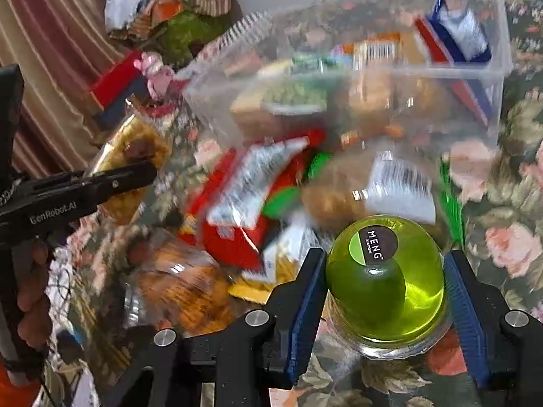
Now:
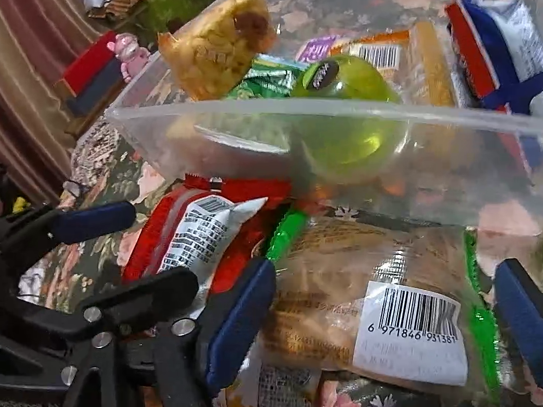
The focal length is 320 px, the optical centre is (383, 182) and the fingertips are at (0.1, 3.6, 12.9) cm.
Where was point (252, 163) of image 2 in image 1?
[296, 124]
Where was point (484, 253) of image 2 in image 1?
[455, 171]
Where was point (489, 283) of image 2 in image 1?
[459, 189]
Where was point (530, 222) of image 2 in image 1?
[486, 150]
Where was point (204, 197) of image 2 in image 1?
[260, 149]
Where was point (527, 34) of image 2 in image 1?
[470, 29]
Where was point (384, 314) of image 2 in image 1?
[384, 178]
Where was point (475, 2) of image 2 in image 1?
[439, 14]
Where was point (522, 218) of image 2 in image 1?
[481, 148]
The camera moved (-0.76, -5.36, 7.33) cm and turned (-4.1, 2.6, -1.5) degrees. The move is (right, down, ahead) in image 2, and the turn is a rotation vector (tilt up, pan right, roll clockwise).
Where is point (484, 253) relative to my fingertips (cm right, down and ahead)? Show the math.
Same point in image 1: (455, 171)
Lens distortion: small
Corrected for the turn = (455, 171) rotated by (4.1, -2.6, 1.5) degrees = (441, 150)
Parallax in y = 150 - 253 = -103 px
Pixels from centre = 150 - 182 = -32 px
Depth = (focal length × move down - pixels from centre × move ahead) / parallax = (320 × (-5.36) - (-32) × 7.33) / (-103) = (-1715.2 - (-234.56)) / (-103) = -1480.64 / (-103) = 14.4 cm
Right of the camera ≈ 4.8 cm
Down from the camera ≈ 3.4 cm
From the fingertips = (right, down, depth) - fingertips = (4.8, 3.4, 14.4) - (0.1, 3.6, 12.9) = (4.7, -0.2, 1.5) cm
Between the fingers? maybe
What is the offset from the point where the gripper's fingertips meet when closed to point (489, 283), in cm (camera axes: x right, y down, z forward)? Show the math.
Same point in image 1: (459, 189)
Lens distortion: noticeable, but triangulation still works here
Corrected for the turn = (459, 189) rotated by (4.1, -2.6, 1.5) degrees = (444, 168)
Parallax in y = 168 - 283 = -115 px
Pixels from centre = 168 - 182 = -14 px
Depth = (focal length × move down - pixels from centre × move ahead) / parallax = (320 × (-5.36) - (-14) × 7.33) / (-115) = (-1715.2 - (-102.62)) / (-115) = -1612.58 / (-115) = 14.0 cm
Right of the camera ≈ 5.1 cm
Down from the camera ≈ 4.9 cm
From the fingertips = (right, down, depth) - fingertips = (5.1, 4.9, 14.0) - (0.1, 3.6, 12.9) = (5.0, 1.3, 1.1) cm
Between the fingers? maybe
